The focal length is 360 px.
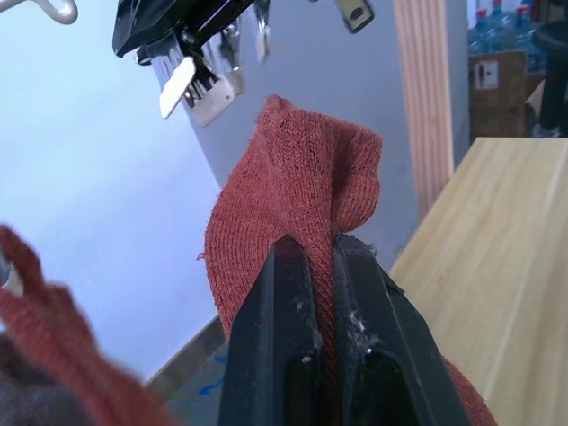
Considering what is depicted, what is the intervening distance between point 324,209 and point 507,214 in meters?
0.303

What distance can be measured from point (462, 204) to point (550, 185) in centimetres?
8.3

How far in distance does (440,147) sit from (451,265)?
0.170m

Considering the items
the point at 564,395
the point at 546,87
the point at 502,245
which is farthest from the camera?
the point at 546,87

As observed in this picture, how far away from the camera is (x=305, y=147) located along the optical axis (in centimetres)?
9.0

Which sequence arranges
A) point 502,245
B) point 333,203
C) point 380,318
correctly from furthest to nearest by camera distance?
1. point 502,245
2. point 333,203
3. point 380,318

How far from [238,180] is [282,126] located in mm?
27

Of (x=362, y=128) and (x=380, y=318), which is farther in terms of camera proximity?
(x=362, y=128)

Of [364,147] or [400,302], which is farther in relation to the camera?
[364,147]

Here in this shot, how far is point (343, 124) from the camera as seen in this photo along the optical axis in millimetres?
100

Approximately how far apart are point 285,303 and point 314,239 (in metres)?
0.021

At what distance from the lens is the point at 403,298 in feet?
0.228

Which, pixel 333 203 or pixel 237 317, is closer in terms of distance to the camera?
pixel 237 317

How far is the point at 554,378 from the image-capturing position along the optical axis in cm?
19.7

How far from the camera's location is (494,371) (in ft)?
0.683

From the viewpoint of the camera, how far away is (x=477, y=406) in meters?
0.071

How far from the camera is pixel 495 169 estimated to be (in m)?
0.385

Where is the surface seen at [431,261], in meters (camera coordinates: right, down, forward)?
(0.123, 0.041, 0.294)

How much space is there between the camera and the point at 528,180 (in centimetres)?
35.2

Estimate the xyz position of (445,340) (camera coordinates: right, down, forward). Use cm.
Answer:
(10.7, 8.5, 23.2)

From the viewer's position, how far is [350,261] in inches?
2.93

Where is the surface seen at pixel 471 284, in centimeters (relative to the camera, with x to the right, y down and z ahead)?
(14.1, 5.4, 26.3)

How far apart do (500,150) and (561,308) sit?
0.244 metres
